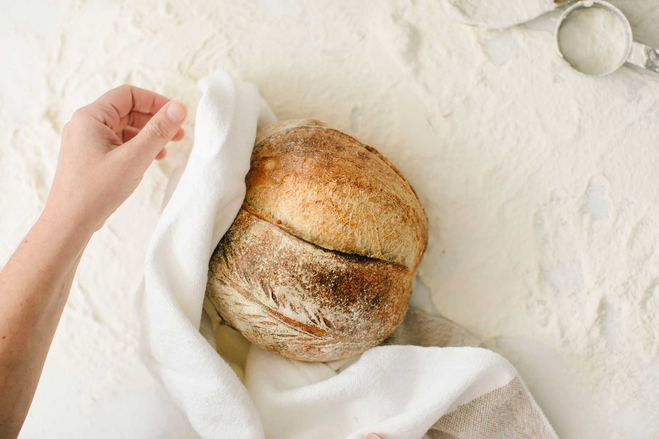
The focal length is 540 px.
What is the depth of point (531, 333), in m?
0.666
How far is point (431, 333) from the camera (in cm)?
66.6
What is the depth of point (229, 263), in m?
0.573
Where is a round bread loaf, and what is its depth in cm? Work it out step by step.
Pixel: (319, 246)
Edges: (299, 359), (338, 132)
Size in pixels = √((338 - 299)² + (359 - 132)²) = 230 px
Physical size ≈ 24.0 cm
Distance = focal length · physical size / size in pixels = 540 · 24.0 / 230 = 56.3 cm
